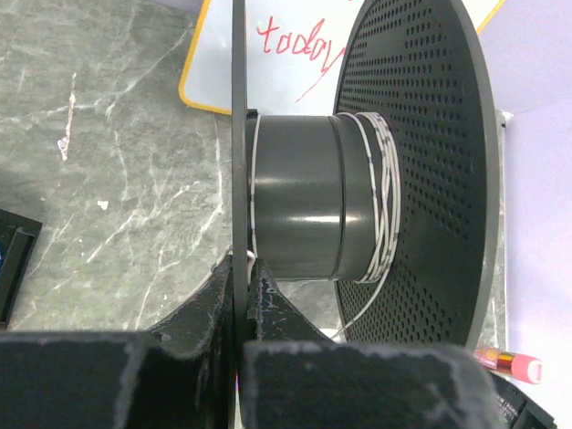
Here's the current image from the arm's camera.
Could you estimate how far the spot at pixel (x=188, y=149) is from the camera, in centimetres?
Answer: 51.5 cm.
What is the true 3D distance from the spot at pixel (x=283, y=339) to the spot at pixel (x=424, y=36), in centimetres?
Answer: 12.4 cm.
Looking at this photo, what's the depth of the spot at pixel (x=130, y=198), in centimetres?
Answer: 47.3 cm.
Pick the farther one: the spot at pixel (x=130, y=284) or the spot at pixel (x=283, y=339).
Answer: The spot at pixel (x=130, y=284).
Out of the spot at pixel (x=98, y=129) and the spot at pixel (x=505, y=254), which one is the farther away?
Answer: The spot at pixel (x=505, y=254).
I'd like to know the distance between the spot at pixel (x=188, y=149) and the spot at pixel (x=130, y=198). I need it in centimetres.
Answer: 9.9 cm.
